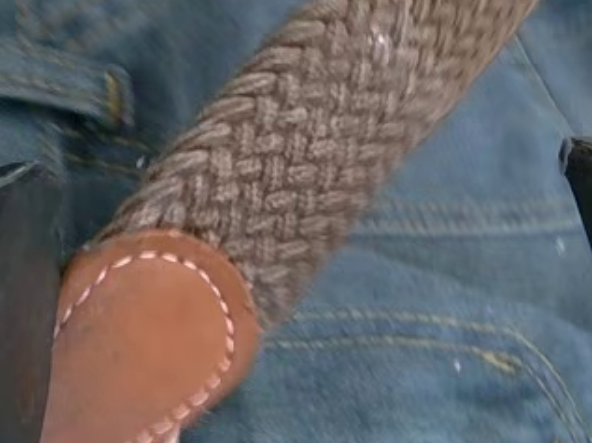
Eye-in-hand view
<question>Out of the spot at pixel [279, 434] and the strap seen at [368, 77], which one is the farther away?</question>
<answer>The spot at pixel [279, 434].</answer>
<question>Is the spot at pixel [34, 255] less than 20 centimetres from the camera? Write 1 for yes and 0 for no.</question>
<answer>1</answer>
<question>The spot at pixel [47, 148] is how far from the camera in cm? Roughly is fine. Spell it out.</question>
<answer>Thirteen centimetres.</answer>
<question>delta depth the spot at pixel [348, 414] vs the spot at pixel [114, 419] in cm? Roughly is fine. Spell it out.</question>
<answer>Five centimetres.</answer>
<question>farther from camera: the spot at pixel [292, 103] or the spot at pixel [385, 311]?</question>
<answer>The spot at pixel [385, 311].</answer>
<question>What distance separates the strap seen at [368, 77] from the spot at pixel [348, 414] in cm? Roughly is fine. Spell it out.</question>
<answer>Seven centimetres.</answer>
